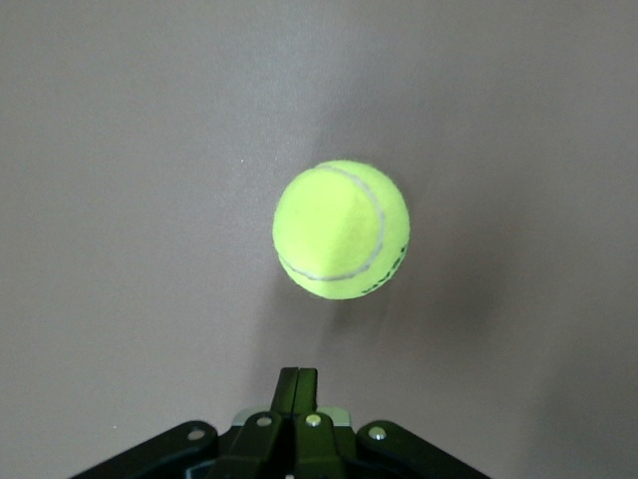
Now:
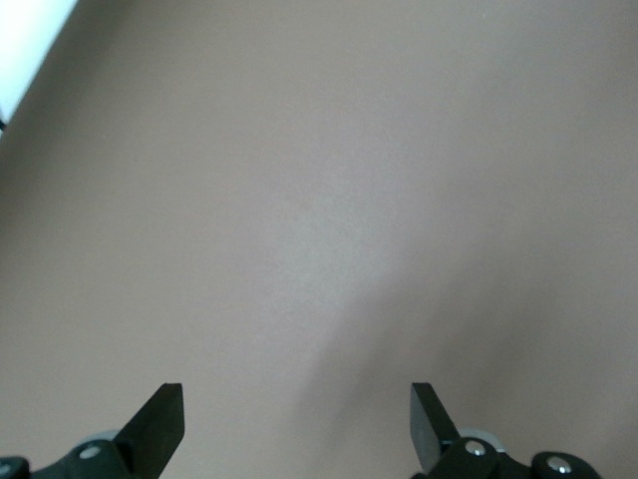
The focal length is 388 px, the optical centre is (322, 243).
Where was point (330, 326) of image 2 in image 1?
[254, 137]
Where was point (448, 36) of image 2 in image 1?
out of view
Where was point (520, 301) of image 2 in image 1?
[523, 25]
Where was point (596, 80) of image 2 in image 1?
out of view
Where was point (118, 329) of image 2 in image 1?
out of view
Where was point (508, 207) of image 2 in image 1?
out of view
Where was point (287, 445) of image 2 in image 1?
[236, 323]
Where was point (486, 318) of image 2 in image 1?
[479, 64]
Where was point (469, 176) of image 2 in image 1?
out of view
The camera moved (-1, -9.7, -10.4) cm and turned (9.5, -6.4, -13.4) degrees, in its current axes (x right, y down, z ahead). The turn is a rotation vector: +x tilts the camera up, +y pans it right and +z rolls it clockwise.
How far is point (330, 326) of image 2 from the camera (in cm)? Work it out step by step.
In image 1: (254, 137)
Lens distortion: small
With the camera's turn undone = (254, 137) rotated by (-9.5, 6.4, 13.4) degrees = (317, 197)
Parallax in y = 197 − 326 = -129 px
Pixels from centre = 197 − 243 = -46 px
Depth = (focal length × move down − pixels from centre × move ahead) / parallax = (388 × (-9.7) − (-46) × (-10.4)) / (-129) = (-3763.6 − 478.4) / (-129) = -4242 / (-129) = 32.9 cm
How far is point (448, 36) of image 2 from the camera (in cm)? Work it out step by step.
In image 1: out of view, so can't triangulate
Estimated depth ≈ 32.8 cm
